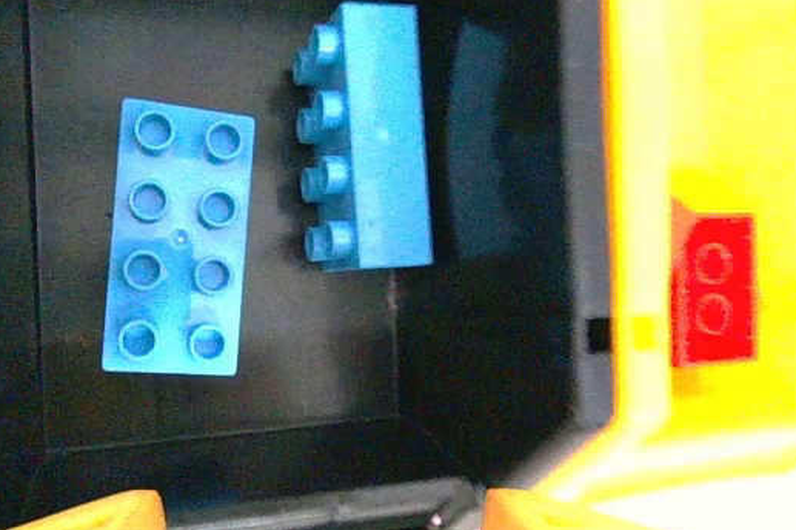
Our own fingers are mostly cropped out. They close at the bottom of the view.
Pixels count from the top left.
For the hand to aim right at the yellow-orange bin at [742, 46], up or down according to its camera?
up
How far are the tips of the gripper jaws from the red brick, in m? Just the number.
0.161
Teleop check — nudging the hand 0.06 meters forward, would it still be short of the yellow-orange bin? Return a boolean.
True
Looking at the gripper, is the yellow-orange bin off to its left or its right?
right
